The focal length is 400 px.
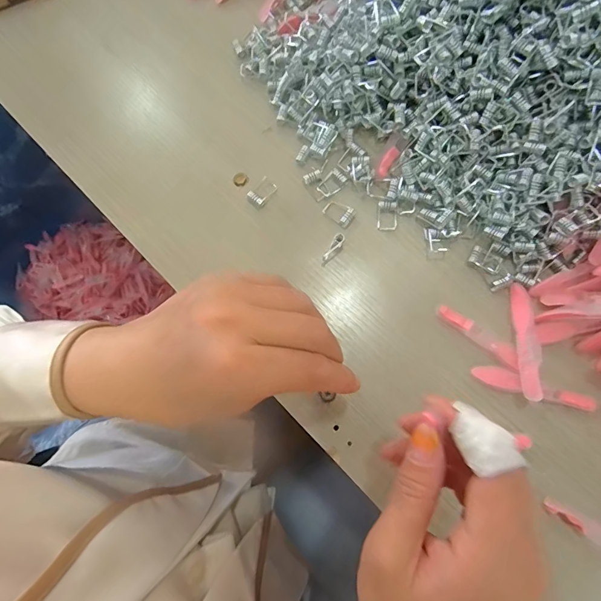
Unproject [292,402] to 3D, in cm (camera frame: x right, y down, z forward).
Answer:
(-0.5, 6.9, 27.1)

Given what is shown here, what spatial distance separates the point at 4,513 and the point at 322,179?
28.3 cm

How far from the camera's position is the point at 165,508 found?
0.864 ft

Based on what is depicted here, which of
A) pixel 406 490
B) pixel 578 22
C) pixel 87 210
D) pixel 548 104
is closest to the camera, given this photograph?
pixel 406 490

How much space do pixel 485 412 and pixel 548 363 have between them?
0.058m

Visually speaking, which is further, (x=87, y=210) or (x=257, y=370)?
(x=87, y=210)

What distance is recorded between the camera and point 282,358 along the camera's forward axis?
0.606 feet

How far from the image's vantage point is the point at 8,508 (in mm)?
205

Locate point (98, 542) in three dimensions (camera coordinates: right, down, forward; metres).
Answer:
(-0.105, 0.125, 0.209)

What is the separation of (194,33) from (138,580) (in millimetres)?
484

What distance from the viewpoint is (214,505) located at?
30.7 centimetres

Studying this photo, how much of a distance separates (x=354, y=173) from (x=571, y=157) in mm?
147

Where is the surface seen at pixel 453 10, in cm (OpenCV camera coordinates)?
(10.5, -19.8, 27.6)

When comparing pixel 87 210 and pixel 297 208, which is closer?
pixel 297 208

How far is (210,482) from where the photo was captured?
13.36 inches

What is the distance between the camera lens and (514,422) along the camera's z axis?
26.9 centimetres

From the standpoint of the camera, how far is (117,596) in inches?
7.70

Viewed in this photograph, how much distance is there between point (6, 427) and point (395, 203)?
30.6cm

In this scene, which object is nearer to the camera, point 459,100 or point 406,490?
point 406,490

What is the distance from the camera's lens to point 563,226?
27.4 cm

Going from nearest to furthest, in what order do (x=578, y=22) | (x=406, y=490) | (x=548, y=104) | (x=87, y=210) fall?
(x=406, y=490) → (x=578, y=22) → (x=548, y=104) → (x=87, y=210)

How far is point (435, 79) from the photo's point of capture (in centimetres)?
28.6

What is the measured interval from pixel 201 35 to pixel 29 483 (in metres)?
0.438
